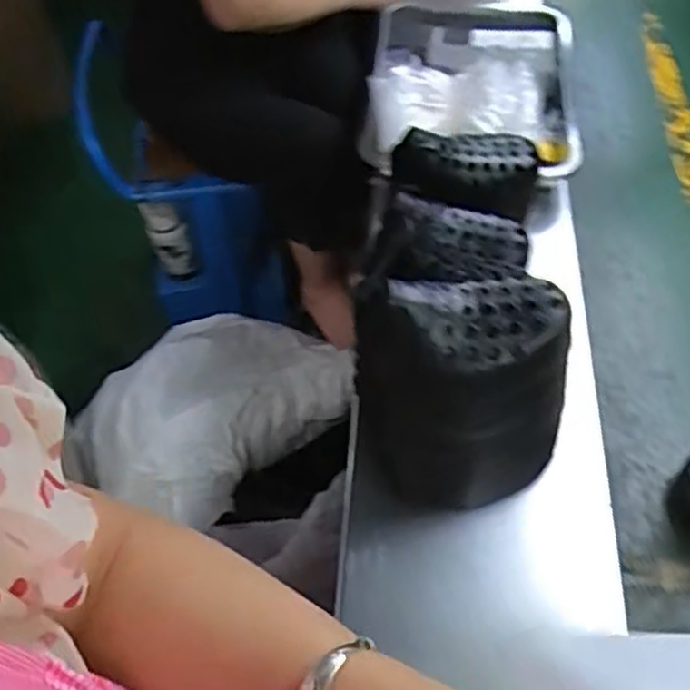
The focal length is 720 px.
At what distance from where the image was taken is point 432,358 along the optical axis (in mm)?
516

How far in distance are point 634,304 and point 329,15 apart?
0.585m

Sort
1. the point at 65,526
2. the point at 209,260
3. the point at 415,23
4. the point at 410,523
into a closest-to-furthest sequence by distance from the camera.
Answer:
the point at 65,526 → the point at 410,523 → the point at 415,23 → the point at 209,260

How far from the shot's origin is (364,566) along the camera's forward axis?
0.657m

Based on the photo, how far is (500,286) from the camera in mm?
529

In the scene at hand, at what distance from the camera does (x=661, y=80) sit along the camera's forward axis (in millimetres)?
992

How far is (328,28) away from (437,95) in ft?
0.977

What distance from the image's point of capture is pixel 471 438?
22.65 inches

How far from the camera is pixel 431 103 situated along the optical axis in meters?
0.815

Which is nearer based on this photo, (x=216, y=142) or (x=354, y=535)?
(x=354, y=535)

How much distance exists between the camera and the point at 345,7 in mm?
1010

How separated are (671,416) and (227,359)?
0.673 m

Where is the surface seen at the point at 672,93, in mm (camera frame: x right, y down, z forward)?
(447, -343, 978)

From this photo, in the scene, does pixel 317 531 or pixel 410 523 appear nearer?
pixel 410 523

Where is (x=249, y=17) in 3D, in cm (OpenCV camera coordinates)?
(-12.8, -43.6, 95.4)

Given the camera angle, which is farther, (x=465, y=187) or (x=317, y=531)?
(x=317, y=531)

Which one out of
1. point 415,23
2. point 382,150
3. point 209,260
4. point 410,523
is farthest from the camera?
point 209,260

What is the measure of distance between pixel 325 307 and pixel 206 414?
32.6cm

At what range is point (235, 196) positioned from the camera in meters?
1.179

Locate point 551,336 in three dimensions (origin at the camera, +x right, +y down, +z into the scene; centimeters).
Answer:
(14.9, -0.6, 51.7)

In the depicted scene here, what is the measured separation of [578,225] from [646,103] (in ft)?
0.897

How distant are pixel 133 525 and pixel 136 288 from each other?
1427 millimetres

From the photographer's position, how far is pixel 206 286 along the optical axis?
1355 mm
